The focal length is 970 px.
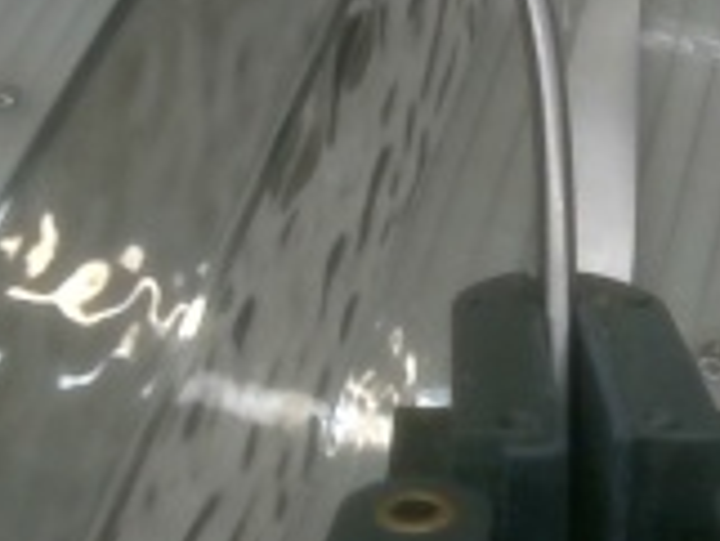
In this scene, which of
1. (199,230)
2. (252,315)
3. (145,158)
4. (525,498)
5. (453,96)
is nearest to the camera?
(525,498)

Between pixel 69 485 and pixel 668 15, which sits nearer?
pixel 69 485

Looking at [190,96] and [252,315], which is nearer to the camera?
[252,315]

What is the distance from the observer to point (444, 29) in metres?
0.220

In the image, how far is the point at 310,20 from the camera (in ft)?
0.768

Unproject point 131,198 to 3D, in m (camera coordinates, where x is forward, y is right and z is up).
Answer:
(0.188, -0.042, 0.013)

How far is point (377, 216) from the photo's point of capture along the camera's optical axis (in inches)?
8.14

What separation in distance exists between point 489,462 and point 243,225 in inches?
3.23

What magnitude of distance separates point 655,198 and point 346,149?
8.0 cm

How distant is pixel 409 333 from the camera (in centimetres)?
21.6

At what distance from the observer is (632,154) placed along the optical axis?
0.223m

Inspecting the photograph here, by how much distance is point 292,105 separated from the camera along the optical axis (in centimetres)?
15.6

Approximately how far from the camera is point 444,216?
0.744 feet

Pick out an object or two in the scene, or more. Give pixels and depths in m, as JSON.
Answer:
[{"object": "long metal knife", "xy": [605, 87], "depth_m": 0.232}]

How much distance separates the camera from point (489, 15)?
24.6 centimetres

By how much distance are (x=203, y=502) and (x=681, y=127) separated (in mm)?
140

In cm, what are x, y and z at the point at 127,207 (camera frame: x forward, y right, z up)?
(18.7, -4.3, 1.2)

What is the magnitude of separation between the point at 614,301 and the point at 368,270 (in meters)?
0.117
